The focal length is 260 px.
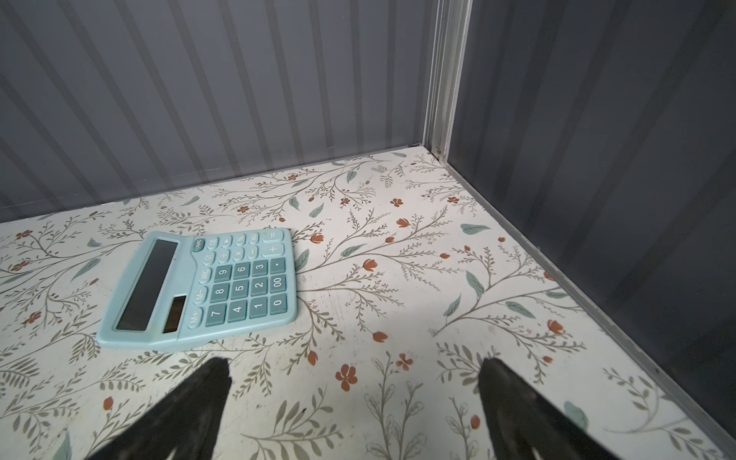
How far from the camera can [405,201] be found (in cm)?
34.8

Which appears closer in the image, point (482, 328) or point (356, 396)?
point (356, 396)

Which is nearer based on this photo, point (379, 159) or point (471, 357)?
point (471, 357)

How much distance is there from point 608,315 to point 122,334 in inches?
16.72

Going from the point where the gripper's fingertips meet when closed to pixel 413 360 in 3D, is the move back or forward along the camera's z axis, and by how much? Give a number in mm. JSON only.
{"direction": "forward", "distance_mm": 107}

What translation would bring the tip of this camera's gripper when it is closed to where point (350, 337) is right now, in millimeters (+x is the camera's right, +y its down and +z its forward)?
(-3, 40, 124)

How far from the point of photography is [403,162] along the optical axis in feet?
1.39

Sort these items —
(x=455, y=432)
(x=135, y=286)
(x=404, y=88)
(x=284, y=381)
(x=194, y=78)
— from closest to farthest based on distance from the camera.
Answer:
(x=455, y=432) < (x=284, y=381) < (x=135, y=286) < (x=194, y=78) < (x=404, y=88)

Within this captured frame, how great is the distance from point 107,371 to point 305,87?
15.37 inches

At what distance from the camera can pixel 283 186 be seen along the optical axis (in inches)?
15.65

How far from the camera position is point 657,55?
18.8 cm

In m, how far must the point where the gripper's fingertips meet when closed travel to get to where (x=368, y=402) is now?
0.11

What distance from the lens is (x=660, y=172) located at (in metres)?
0.20

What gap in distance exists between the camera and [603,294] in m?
0.25

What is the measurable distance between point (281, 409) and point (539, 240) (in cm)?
33.0

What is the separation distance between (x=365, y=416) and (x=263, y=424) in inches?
2.77

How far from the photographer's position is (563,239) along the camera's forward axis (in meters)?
0.29

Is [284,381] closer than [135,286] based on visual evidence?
Yes

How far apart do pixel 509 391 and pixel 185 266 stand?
0.904ft

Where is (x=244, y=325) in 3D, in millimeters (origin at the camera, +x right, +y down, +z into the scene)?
(-92, 79, 214)

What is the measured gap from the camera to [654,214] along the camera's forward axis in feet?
0.68

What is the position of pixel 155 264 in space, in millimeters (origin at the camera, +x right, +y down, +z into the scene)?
(-190, 36, 246)

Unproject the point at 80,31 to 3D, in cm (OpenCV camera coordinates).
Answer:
(-33.0, -21.9, 31.0)

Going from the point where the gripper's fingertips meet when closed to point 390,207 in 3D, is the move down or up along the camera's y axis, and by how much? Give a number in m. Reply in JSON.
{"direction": "up", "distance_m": 0.071}

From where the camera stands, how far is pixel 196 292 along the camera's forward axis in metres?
0.23

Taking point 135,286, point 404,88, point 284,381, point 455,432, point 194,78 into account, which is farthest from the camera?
point 404,88

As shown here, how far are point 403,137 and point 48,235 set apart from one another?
1.821ft
